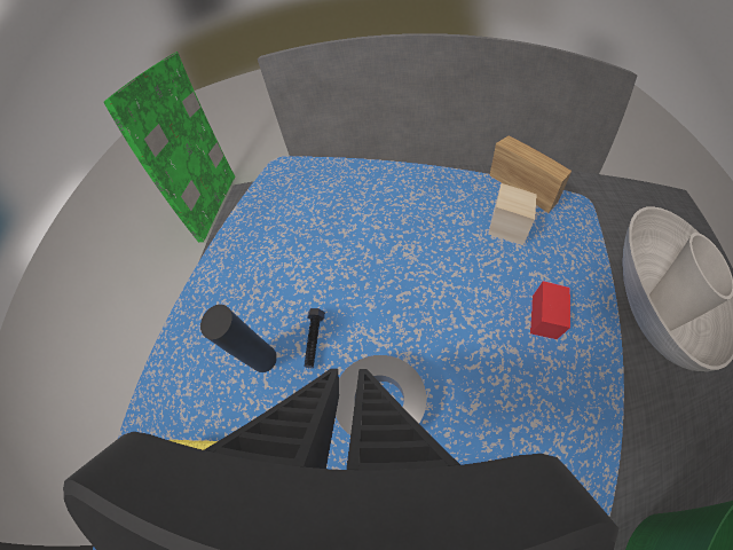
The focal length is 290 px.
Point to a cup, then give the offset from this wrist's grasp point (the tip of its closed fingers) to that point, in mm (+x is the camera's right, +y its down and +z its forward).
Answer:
[685,283], offset (267, -45, 1)

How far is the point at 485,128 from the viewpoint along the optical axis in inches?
20.27

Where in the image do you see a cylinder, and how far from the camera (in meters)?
[237, 338], 0.165 meters

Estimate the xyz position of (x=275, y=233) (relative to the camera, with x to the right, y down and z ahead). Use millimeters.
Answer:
(-95, -44, 293)

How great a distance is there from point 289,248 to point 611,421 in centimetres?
32.7

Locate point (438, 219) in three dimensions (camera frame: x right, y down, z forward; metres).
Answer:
(0.070, -0.054, 0.278)

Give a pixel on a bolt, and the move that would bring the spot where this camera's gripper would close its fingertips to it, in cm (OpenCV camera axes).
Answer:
[313, 336], offset (-3.2, -0.5, 8.1)

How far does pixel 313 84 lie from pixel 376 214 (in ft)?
1.16

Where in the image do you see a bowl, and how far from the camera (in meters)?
(653,261), 0.206 meters

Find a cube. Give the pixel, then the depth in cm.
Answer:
(513, 214), 22.8 cm

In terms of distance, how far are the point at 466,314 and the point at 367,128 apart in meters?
0.46

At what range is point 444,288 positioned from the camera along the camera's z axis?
0.23m

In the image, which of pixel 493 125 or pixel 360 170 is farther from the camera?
pixel 493 125

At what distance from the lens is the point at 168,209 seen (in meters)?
1.72

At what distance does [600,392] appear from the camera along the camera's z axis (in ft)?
0.54

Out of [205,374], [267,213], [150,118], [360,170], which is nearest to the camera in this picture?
[205,374]

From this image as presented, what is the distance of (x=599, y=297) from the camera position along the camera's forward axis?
8.22 inches

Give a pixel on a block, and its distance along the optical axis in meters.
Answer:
(551,311), 0.186 meters

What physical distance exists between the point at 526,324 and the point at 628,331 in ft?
0.36

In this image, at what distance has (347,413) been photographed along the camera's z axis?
0.17 meters

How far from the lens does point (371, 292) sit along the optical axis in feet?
0.79

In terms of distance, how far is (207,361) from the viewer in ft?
0.73

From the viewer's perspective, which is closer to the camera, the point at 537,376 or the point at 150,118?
the point at 537,376
